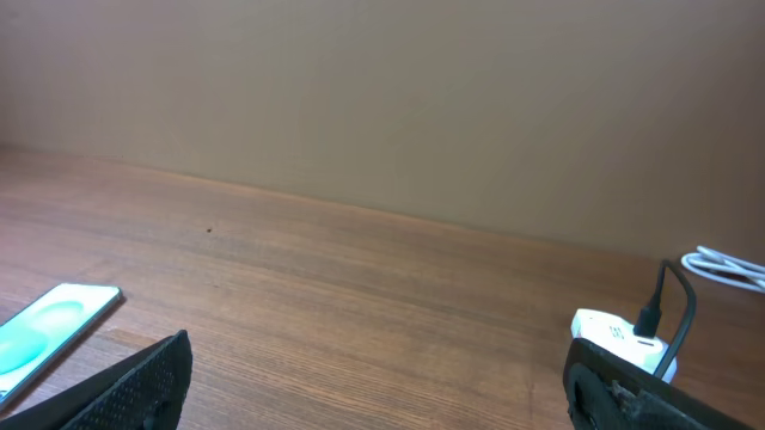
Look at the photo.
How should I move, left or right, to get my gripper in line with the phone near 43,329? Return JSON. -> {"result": "left"}
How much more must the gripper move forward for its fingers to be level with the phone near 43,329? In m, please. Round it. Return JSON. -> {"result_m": 0.19}
